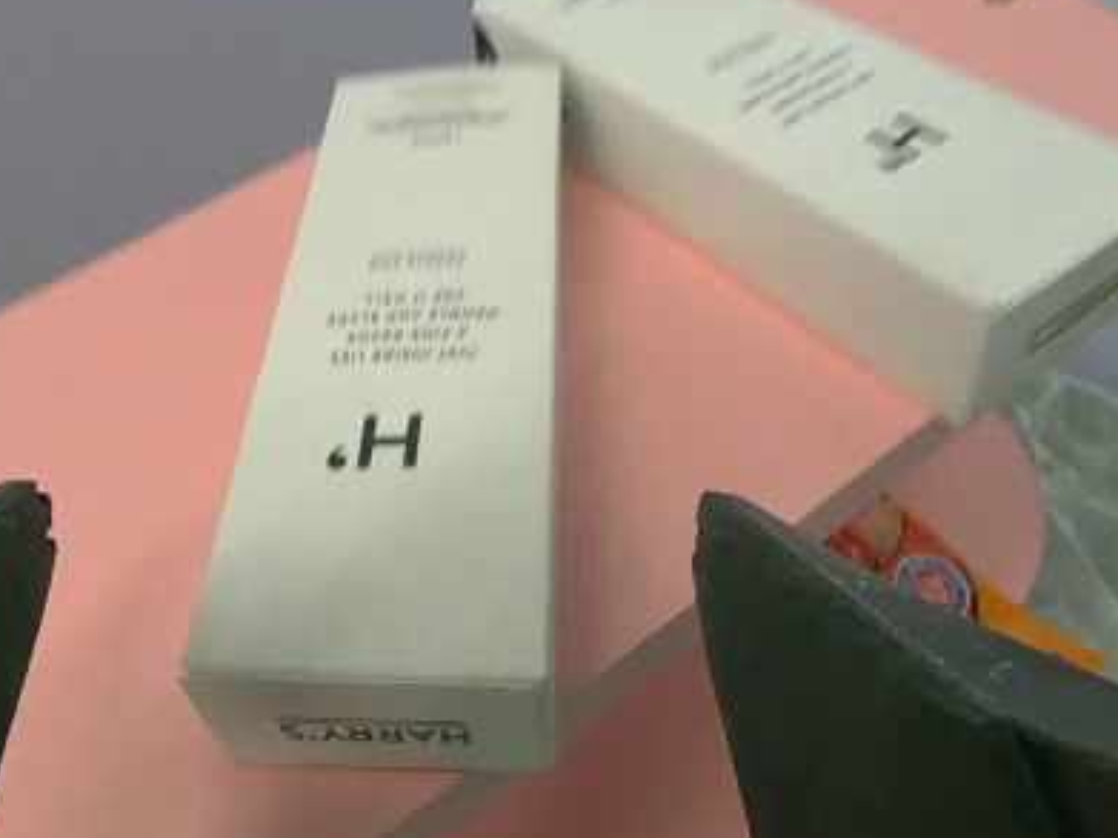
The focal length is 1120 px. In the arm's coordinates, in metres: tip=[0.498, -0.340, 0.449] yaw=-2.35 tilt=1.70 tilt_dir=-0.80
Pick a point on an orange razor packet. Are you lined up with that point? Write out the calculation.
Orange razor packet: at (884, 539)
Going straight down, the gripper lands at: (406, 647)
Error right in the image ≈ 0.130 m
Error up in the image ≈ 0.138 m
Image right, in the arm's axes = (cos(yaw), sin(yaw)) = (cos(-2.35), sin(-2.35)) = (-0.703, -0.711)
Image up, in the arm's axes = (-sin(yaw), cos(yaw)) = (0.711, -0.703)
Move = error right × image right + error up × image up = 0.130 × (-0.703, -0.711) + 0.138 × (0.711, -0.703) = (0.007, -0.189) m
Target = tip + move = (0.498, -0.340) + (0.007, -0.189) = (0.505, -0.529) m
Length of the move = √(0.007² + (-0.189)²) = 0.189 m
Lined up (within 0.02 m)? 0.189 ≥ 0.02, so no
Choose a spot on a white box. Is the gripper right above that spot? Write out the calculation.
White box: at (376, 619)
Going straight down, the gripper lands at: (406, 647)
Error right in the image ≈ -0.005 m
Error up in the image ≈ 0.005 m
Image right, in the arm's axes = (cos(yaw), sin(yaw)) = (cos(-2.35), sin(-2.35)) = (-0.703, -0.711)
Image up, in the arm's axes = (-sin(yaw), cos(yaw)) = (0.711, -0.703)
Move = error right × image right + error up × image up = -0.005 × (-0.703, -0.711) + 0.005 × (0.711, -0.703) = (0.007, 0.000) m
Target = tip + move = (0.498, -0.340) + (0.007, 0.000) = (0.505, -0.340) m
Length of the move = √(0.007² + 0.000²) = 0.007 m
Lined up (within 0.02 m)? 0.007 < 0.02, so yes
